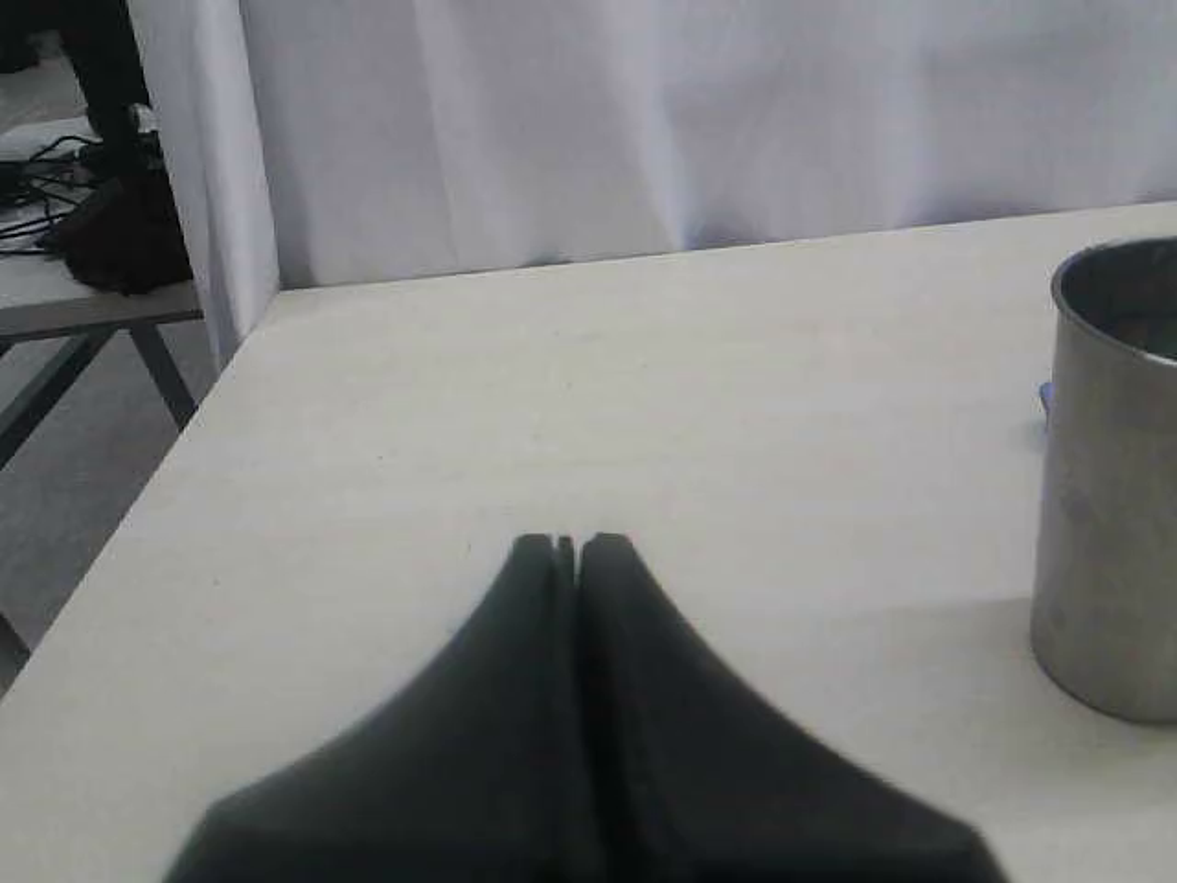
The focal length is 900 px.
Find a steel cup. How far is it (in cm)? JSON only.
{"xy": [1115, 497], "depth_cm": 25.9}
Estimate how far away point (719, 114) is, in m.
0.629
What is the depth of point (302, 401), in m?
0.548
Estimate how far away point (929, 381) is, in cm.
48.5
